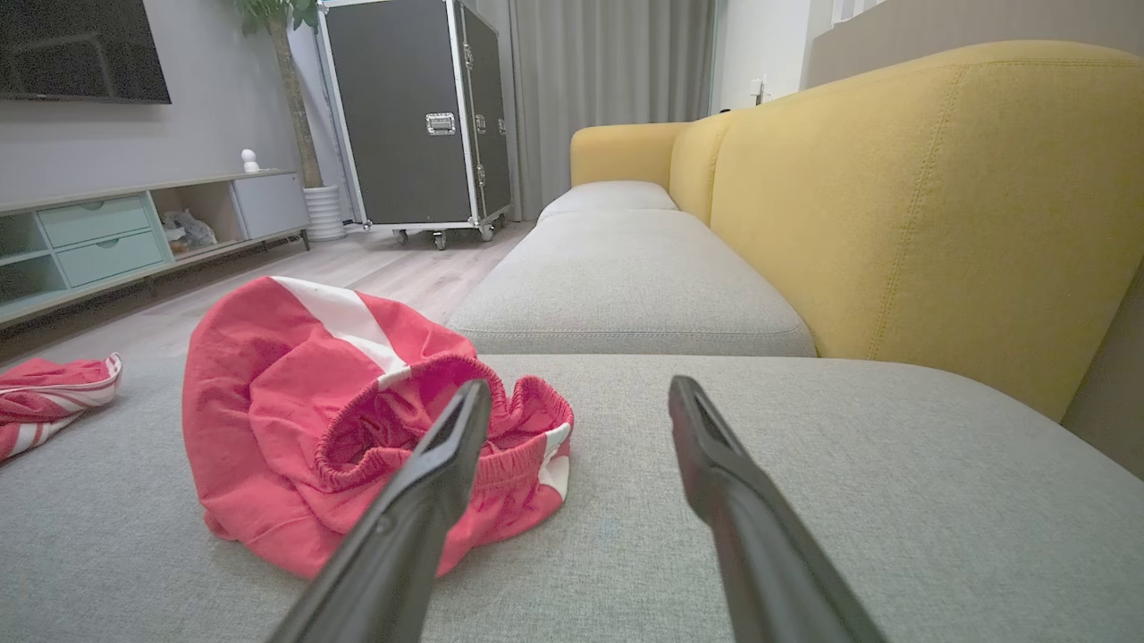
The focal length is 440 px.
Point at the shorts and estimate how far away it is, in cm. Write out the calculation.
Location: (296, 420)
Opposite edges: (183, 404), (565, 482)
Apparent size = sqrt((565 - 183)^2 + (482 - 404)^2) = 390 px
Physical size ≈ 21.3 cm
Depth = focal length * physical size / apparent size = 440 * 21.3 / 390 = 24.0 cm
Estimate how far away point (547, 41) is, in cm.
308.7
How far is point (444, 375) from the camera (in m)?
0.258
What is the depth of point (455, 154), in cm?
242.2
